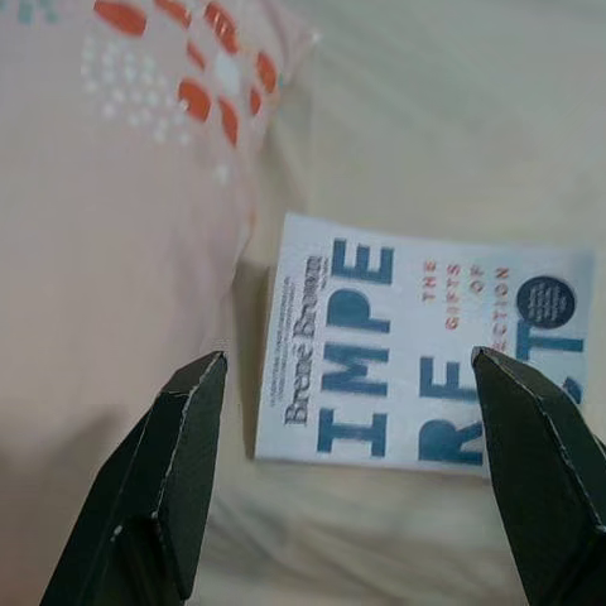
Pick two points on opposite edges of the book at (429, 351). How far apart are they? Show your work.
Physical size ~ 19.0 cm
Edges: (266, 335), (585, 368)
Apparent size = sqrt((585 - 266)**2 + (368 - 335)**2) = 321 px
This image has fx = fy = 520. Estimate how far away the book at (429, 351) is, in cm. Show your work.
Distance = focal length * physical size / apparent size = 520 * 19.0 / 321 = 30.8 cm
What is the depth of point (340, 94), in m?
0.545
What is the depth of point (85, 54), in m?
0.245
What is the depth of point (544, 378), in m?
0.091
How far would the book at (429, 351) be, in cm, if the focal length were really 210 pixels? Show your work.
Distance = focal length * physical size / apparent size = 210 * 19.0 / 321 = 12.4 cm
